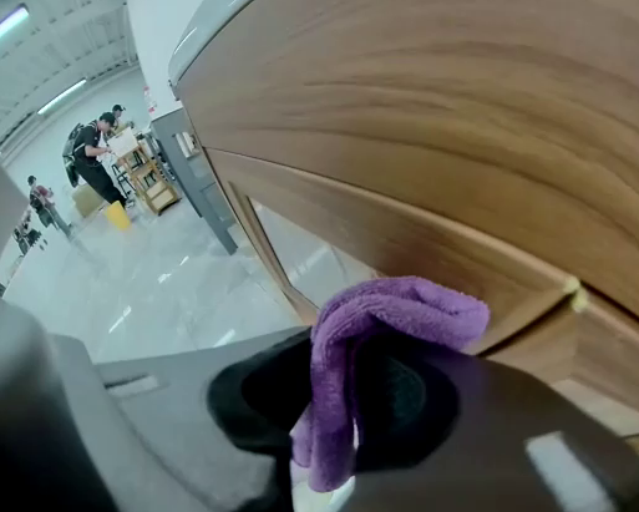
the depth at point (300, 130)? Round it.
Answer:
7 centimetres
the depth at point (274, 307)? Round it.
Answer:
82 centimetres
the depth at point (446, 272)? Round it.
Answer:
7 centimetres
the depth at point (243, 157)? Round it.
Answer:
13 centimetres
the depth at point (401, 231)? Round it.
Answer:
7 centimetres
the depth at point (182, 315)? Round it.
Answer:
86 centimetres
